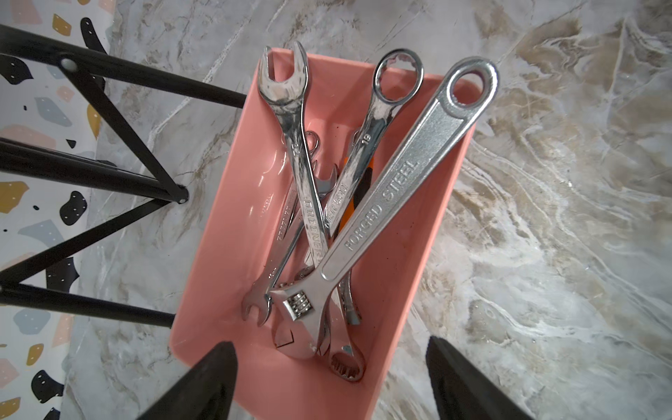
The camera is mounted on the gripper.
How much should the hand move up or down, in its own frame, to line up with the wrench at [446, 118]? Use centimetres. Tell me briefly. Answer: It's 7.5 centimeters up in the gripper's frame.
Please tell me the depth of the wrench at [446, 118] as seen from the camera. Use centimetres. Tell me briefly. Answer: I'd say 13.0 centimeters.
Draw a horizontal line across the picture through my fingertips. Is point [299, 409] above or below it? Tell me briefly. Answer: Point [299, 409] appears below the fingertips in the picture.
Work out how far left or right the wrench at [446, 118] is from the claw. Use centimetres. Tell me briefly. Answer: That's 6.3 centimeters right.
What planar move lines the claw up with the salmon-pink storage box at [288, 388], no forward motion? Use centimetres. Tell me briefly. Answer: 3.2 centimeters left and 9.4 centimeters down.
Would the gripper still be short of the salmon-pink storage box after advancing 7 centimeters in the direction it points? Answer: no
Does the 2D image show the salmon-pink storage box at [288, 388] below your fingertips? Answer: Yes.
